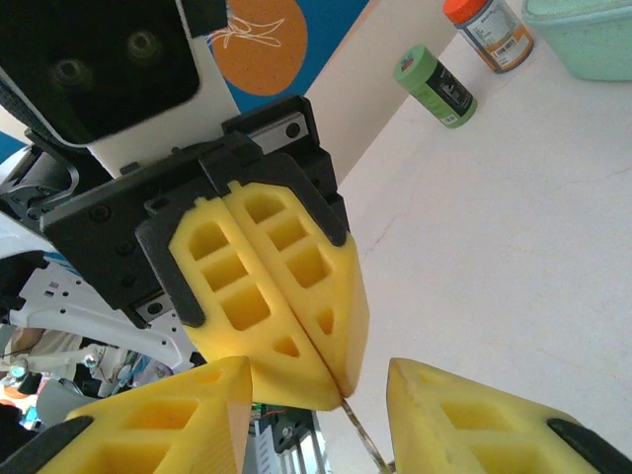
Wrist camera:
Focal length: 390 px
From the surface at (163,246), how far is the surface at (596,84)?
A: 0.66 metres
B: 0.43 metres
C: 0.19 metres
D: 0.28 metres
B: 0.43 metres
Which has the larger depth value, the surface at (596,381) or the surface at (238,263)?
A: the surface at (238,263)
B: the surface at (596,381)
B: the surface at (596,381)
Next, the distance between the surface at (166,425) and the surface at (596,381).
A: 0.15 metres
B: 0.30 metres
B: 0.30 metres
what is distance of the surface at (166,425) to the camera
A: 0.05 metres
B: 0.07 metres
B: 0.07 metres
